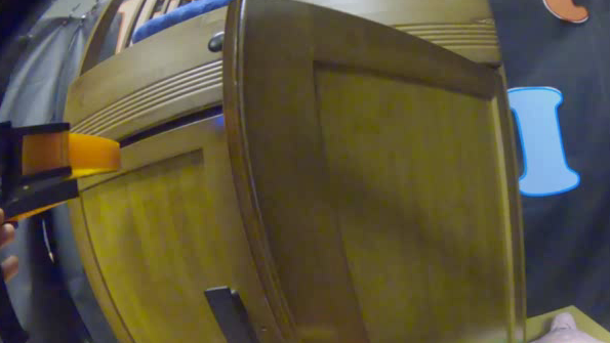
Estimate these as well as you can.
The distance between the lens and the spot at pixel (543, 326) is 547 millimetres.
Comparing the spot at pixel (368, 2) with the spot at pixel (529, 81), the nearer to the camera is the spot at pixel (368, 2).
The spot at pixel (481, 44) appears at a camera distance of 288 millimetres.
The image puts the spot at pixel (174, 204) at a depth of 350 millimetres.
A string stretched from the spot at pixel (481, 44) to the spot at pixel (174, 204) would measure 371 millimetres.
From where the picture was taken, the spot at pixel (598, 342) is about 327 millimetres away.
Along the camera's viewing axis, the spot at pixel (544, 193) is 633 millimetres out.
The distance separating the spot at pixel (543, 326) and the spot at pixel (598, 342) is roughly 242 millimetres.
